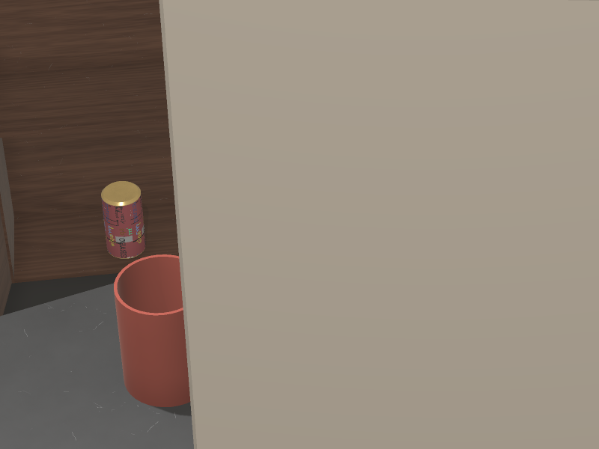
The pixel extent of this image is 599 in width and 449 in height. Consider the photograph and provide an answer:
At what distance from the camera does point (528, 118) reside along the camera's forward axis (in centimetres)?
95.5

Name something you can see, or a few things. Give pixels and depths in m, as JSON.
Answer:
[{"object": "mug", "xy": [153, 333], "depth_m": 1.511}]

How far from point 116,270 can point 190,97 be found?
6.285 ft

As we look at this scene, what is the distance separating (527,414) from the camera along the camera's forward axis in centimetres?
110.1

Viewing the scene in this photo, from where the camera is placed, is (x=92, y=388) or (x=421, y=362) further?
(x=92, y=388)

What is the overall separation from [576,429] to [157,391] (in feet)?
1.794

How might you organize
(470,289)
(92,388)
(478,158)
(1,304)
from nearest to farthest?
(478,158)
(470,289)
(92,388)
(1,304)

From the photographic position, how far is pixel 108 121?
267.1cm

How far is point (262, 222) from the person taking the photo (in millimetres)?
1014

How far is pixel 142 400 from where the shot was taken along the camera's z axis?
1572 mm

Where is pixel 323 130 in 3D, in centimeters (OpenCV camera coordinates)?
(1.3, -5.4, 96.9)

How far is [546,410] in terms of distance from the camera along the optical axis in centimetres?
109.8

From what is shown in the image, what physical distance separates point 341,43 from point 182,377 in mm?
676

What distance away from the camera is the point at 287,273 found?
1.038m

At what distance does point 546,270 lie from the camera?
40.33 inches

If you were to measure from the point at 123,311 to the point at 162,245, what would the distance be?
1.390 m

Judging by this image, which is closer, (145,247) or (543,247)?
(543,247)

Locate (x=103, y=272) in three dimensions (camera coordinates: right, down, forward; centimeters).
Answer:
(-32.9, 8.0, 285.2)
